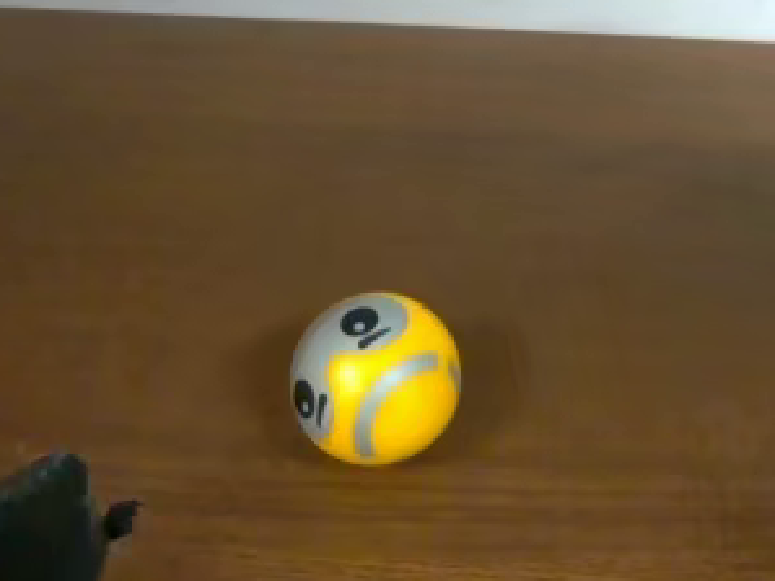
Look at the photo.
### how wide the yellow ball at (377, 359) is?
a: 0.016 m
b: 0.030 m
c: 0.102 m
d: 0.056 m
d

